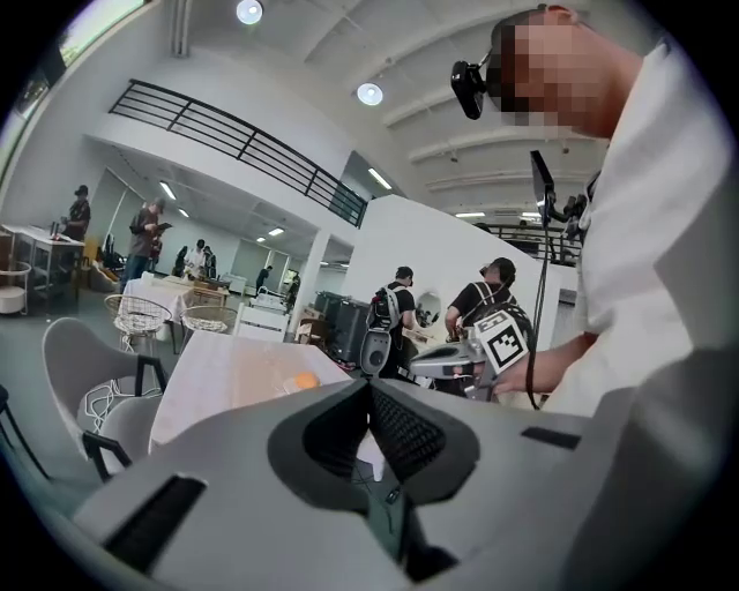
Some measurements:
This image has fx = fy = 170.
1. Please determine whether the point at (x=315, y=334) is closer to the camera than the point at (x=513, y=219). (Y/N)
Y.
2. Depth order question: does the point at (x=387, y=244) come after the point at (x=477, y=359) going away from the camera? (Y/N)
Y.
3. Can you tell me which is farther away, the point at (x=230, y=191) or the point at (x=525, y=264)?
It would be the point at (x=230, y=191).
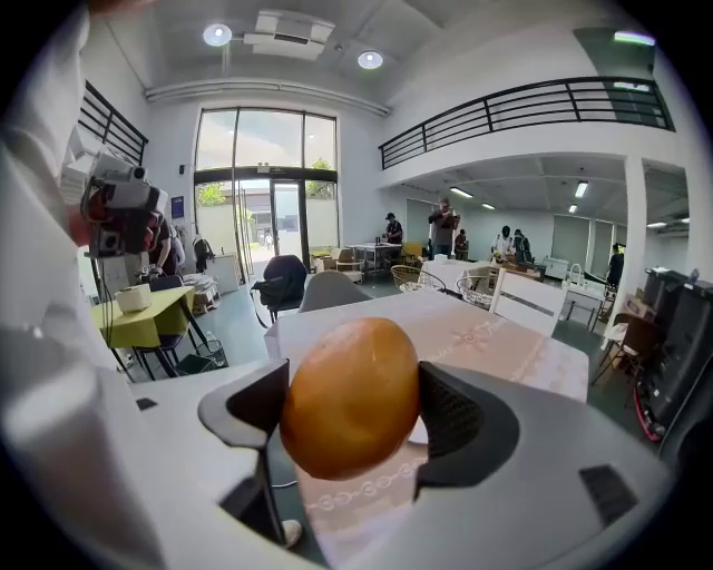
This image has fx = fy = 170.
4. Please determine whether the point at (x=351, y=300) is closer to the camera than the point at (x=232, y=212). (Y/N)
Y.
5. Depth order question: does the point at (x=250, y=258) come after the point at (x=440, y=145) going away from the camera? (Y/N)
Y.
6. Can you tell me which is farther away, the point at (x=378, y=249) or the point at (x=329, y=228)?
It would be the point at (x=329, y=228).
